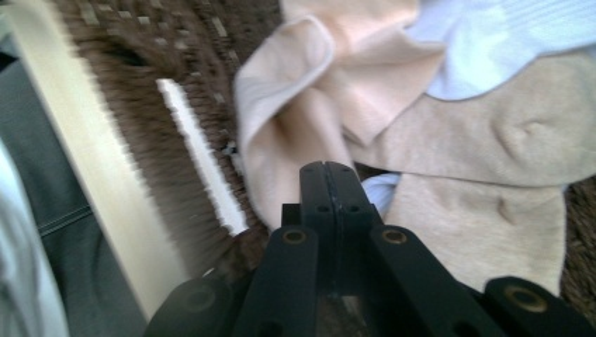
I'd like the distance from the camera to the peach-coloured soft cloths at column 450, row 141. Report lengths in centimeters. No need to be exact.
around 16 cm
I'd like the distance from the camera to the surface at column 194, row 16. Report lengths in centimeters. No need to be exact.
around 17 cm
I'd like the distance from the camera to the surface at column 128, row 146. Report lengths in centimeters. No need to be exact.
around 10 cm
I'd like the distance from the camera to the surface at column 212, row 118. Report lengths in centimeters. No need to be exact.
around 15 cm
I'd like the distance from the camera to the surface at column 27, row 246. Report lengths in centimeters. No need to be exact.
around 32 cm
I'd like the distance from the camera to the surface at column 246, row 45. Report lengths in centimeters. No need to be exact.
around 20 cm
